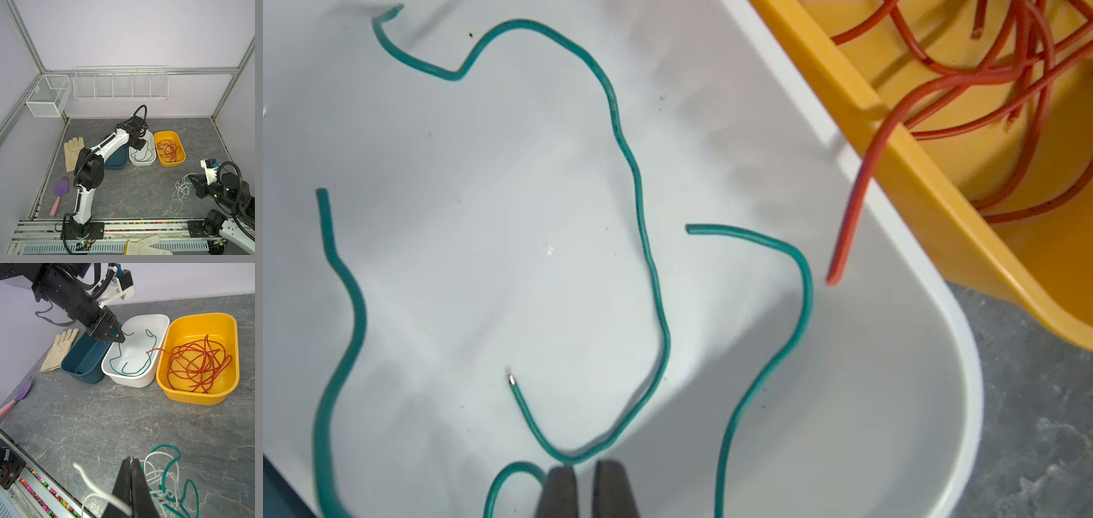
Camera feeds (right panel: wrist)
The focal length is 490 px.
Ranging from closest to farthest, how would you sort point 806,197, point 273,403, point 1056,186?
point 273,403, point 806,197, point 1056,186

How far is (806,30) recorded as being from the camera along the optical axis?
0.434 ft

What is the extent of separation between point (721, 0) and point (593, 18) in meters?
0.065

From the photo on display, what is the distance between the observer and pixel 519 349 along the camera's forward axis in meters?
0.185

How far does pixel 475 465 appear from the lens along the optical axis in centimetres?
17.9

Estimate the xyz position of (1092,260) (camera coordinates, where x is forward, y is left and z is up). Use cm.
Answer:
(20.8, -14.1, 0.2)

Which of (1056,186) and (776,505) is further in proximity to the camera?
(1056,186)

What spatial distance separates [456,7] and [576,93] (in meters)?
0.053

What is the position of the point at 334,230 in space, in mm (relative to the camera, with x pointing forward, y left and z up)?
(160, 127, 9)

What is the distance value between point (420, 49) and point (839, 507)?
20.0 cm

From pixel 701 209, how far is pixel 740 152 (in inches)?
1.20

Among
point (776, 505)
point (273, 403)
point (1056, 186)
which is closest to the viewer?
point (273, 403)

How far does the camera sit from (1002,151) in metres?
0.225

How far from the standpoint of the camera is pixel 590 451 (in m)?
0.195

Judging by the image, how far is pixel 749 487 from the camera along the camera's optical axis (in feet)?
0.633

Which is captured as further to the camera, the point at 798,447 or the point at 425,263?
the point at 798,447

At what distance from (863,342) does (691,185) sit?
76 millimetres

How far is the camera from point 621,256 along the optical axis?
0.627 feet

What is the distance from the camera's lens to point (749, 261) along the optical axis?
203 mm

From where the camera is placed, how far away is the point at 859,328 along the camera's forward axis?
0.179 m

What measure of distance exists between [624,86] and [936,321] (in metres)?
0.120

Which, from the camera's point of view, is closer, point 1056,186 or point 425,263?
point 425,263

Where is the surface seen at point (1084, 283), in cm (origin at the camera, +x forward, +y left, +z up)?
(20.1, -13.4, -0.6)
